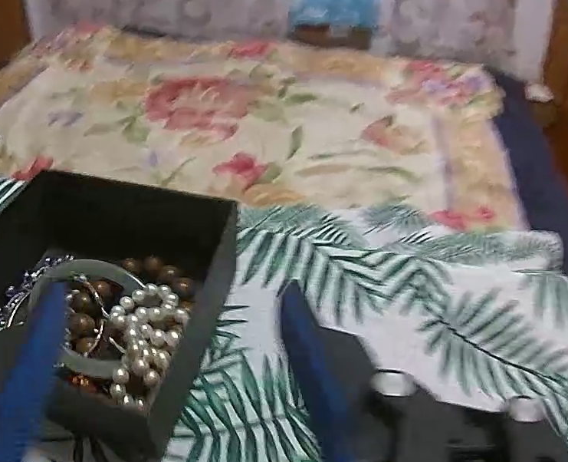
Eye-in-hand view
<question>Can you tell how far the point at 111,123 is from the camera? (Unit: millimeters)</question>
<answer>Around 963 millimeters</answer>
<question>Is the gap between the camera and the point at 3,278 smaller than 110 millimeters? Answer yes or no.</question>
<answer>No</answer>
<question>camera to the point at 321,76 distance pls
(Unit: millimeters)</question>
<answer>Around 1193 millimeters</answer>
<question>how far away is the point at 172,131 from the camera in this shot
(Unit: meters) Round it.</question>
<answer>Around 0.95 meters</answer>
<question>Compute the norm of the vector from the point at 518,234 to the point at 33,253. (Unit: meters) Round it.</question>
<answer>Around 0.71 meters</answer>
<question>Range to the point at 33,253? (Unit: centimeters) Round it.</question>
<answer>Around 26 centimeters</answer>
